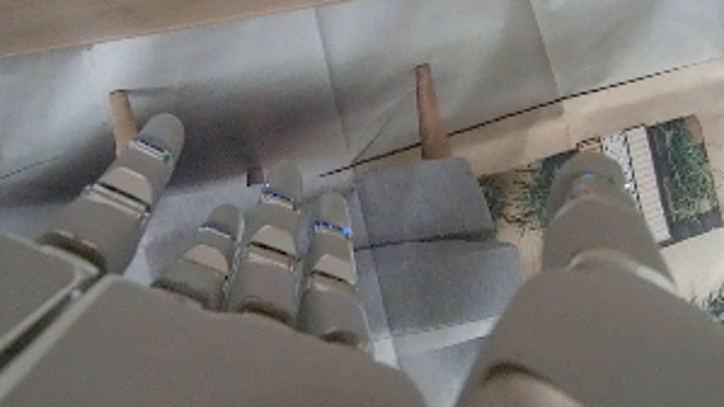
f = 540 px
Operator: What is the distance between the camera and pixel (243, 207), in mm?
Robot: 617mm
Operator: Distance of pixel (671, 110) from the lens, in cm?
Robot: 63.9cm
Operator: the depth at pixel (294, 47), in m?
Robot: 0.616m
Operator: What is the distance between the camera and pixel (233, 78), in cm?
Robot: 60.8cm
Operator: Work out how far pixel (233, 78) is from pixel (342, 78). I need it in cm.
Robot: 12.5cm
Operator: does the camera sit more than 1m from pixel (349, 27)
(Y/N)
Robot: N
